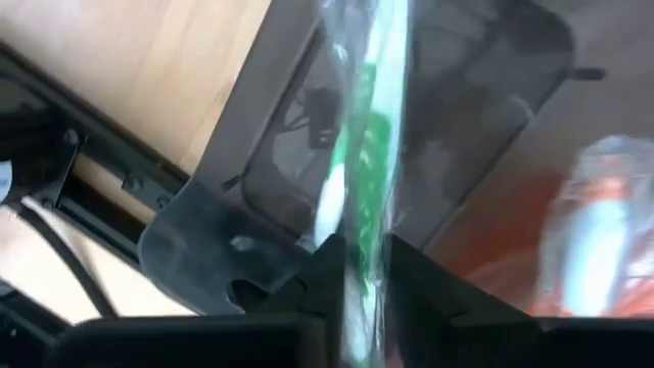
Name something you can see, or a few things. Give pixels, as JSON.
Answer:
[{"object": "wrapped green toothbrush", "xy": [370, 144]}]

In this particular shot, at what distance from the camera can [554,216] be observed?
17.6 centimetres

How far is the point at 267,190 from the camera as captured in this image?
0.641ft

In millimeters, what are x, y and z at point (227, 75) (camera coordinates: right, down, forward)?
(-56, -61, 179)

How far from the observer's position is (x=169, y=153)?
199 mm

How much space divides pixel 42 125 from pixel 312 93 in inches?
5.62

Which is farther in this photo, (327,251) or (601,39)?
(601,39)

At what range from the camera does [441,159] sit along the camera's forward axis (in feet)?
0.58

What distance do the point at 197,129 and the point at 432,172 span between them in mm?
136

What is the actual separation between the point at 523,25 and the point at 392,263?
13.7 centimetres

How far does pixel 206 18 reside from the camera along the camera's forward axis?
17.2 centimetres

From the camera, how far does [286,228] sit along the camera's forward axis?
0.659 ft

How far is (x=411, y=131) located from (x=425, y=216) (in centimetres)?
4.9

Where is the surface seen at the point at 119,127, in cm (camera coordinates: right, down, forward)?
(-12.5, -3.5, 19.4)

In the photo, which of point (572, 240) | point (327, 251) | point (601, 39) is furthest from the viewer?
point (572, 240)

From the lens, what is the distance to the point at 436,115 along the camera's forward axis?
0.17 metres

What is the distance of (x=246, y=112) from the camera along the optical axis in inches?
7.23
